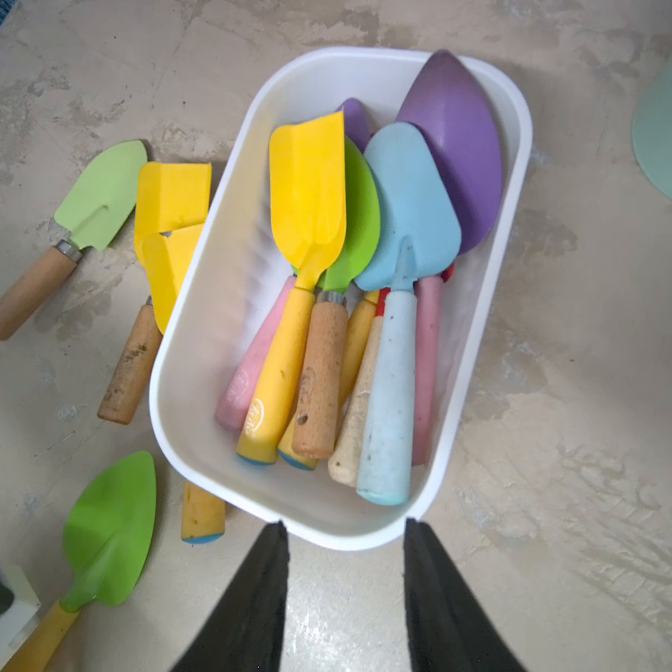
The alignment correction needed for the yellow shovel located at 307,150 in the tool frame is 0.025 meters left and 0.077 meters up.
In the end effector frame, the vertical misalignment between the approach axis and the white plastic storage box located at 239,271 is 0.010 meters up.
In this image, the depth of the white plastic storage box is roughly 0.248 meters.
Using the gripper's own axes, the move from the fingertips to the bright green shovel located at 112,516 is 0.162 meters left, 0.137 meters down and 0.119 meters forward.
